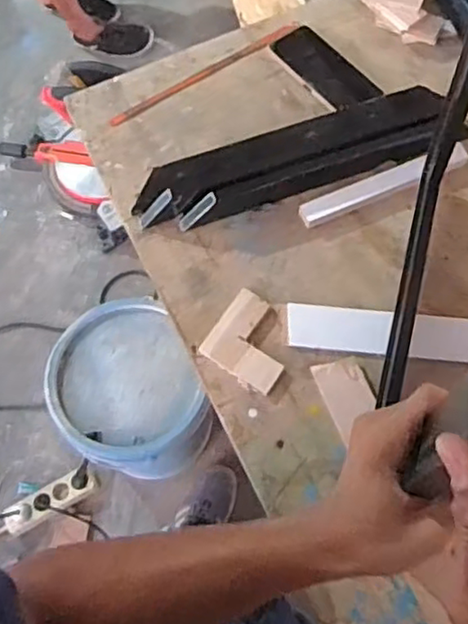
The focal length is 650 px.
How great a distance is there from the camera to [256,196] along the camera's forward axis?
2.541 feet

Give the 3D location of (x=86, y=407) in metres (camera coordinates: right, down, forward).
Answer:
(-0.264, 0.170, 1.193)

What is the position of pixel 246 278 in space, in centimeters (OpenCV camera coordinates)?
(1.4, -4.0, 76.0)

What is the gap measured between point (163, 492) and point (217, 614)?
107.9cm

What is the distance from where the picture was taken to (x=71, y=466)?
1466mm

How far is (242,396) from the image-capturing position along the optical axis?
71.3cm

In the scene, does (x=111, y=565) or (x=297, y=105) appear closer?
(x=111, y=565)

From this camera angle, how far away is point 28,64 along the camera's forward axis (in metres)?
1.844

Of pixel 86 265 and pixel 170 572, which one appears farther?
pixel 86 265

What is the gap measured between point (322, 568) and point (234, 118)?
23.81 inches

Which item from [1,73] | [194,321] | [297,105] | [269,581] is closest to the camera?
[269,581]

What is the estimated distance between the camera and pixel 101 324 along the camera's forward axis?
1247 mm

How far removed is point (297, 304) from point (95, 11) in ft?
4.844

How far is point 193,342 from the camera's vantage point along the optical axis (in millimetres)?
735

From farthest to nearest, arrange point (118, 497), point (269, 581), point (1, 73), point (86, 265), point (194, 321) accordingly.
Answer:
point (1, 73) > point (86, 265) > point (118, 497) > point (194, 321) > point (269, 581)

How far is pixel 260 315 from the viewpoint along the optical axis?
736 mm

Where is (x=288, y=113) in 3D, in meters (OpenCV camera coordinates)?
(0.072, -0.262, 0.842)

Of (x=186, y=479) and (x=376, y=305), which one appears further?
(x=186, y=479)

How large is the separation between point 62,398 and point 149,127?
56.9 centimetres

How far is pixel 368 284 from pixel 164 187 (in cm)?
26.7

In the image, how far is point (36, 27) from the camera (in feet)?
6.497

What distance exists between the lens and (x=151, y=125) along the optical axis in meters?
0.842

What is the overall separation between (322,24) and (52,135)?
1.051m
